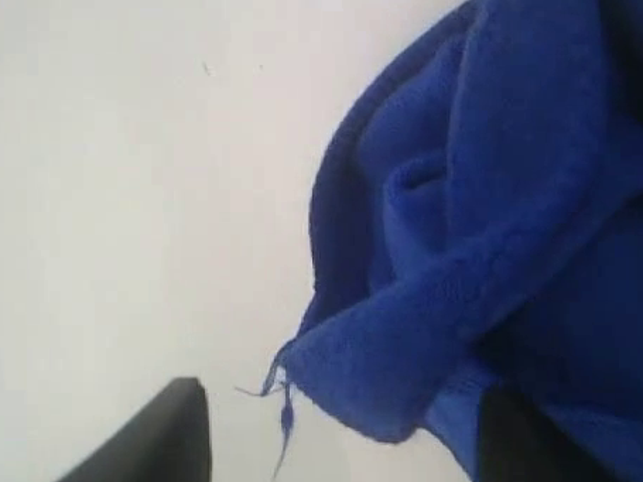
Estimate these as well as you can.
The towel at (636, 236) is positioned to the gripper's right.
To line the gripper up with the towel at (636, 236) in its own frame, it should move 0.062m to the right and 0.024m up.
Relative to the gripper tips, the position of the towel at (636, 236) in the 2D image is higher.
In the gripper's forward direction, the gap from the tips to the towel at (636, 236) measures 0.035m.
